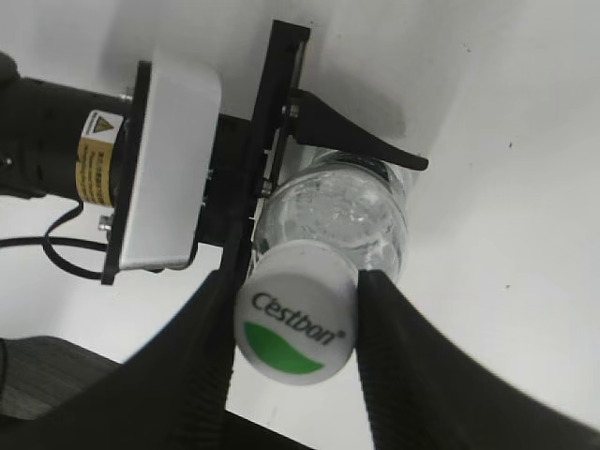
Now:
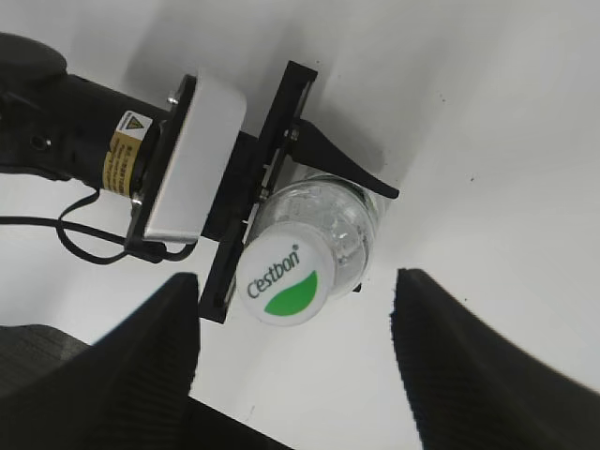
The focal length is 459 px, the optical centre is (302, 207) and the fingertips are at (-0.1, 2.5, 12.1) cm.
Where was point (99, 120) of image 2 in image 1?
[60, 127]
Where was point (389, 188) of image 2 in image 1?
[416, 159]
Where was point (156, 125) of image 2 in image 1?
[123, 125]
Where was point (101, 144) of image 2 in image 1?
[68, 154]
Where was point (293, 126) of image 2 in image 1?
[291, 99]
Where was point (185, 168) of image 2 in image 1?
[155, 180]
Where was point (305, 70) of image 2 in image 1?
[294, 29]
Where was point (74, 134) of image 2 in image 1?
[35, 148]
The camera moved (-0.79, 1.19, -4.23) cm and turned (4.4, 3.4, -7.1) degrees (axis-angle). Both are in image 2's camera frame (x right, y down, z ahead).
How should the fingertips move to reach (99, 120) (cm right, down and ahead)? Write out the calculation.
Match in image 1: (60, 127)
Lens distortion: small
Corrected for the turn = (60, 127) rotated by (-4.4, -3.4, 7.1) degrees = (38, 129)
Shift in x = 38 − 99 = -61 px
Pixels from centre = 38 − 302 = -264 px
Depth = (focal length × move right − pixels from centre × move ahead) / shift = (459 × (-0.79) − (-264) × (-4.23)) / (-61) = (-362.61 − 1116.72) / (-61) = -1479.33 / (-61) = 24.3 cm
Right of the camera = (x − centre x) × depth / focal length = (99 − 302) × 24.3 / 459 = -10.7 cm
Down from the camera = (y − centre y) × depth / focal length = (120 − 207) × 24.3 / 459 = -4.6 cm
From the fingertips = (right, down, depth) − fingertips = (-10.7, -4.6, 24.3) − (-0.1, 2.5, 12.1) = (-10.6, -7.1, 12.2) cm
If I closed now, would that point be between the fingertips? no
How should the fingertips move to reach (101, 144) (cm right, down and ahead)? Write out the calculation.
Match in image 1: (68, 154)
Lens distortion: small
Corrected for the turn = (68, 154) rotated by (-4.4, -3.4, 7.1) degrees = (41, 157)
Shift in x = 41 − 101 = -60 px
Pixels from centre = 41 − 302 = -261 px
Depth = (focal length × move right − pixels from centre × move ahead) / shift = (459 × (-0.79) − (-261) × (-4.23)) / (-60) = (-362.61 − 1104.03) / (-60) = -1466.64 / (-60) = 24.4 cm
Right of the camera = (x − centre x) × depth / focal length = (101 − 302) × 24.4 / 459 = -10.7 cm
Down from the camera = (y − centre y) × depth / focal length = (144 − 207) × 24.4 / 459 = -3.3 cm
From the fingertips = (right, down, depth) − fingertips = (-10.7, -3.3, 24.4) − (-0.1, 2.5, 12.1) = (-10.6, -5.8, 12.3) cm
If I closed now, would that point be between the fingertips? no
